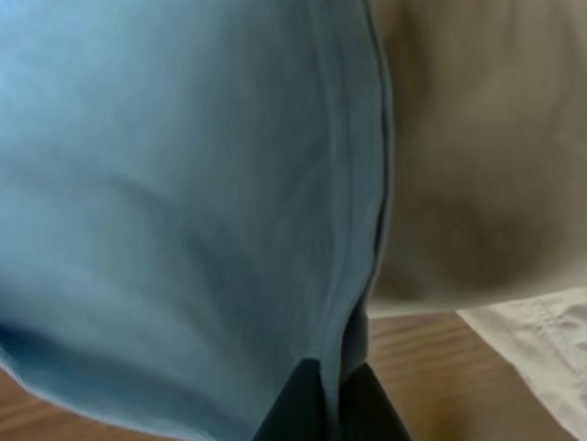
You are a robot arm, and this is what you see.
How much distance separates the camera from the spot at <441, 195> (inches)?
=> 8 in.
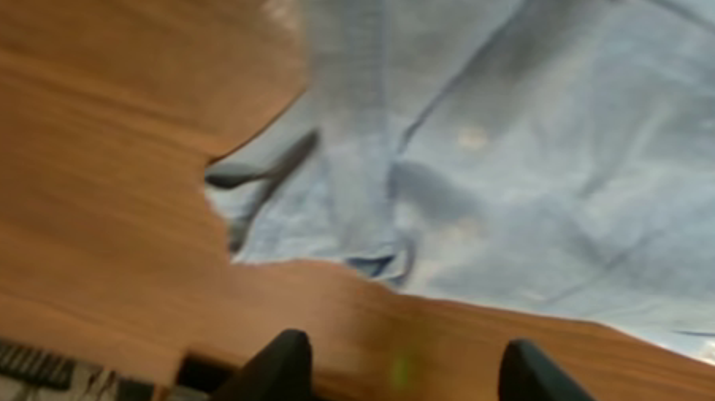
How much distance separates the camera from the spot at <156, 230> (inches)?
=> 10 in.
